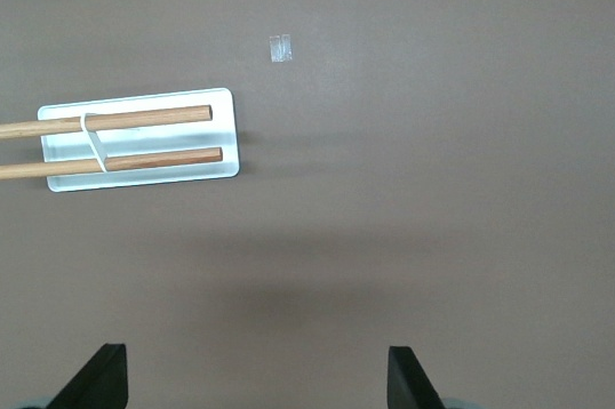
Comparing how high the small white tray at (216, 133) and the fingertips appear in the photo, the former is higher.
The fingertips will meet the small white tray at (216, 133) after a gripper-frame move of 0.07 meters to the left, 0.09 meters up and 0.38 meters forward.
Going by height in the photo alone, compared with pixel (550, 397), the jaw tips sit higher.
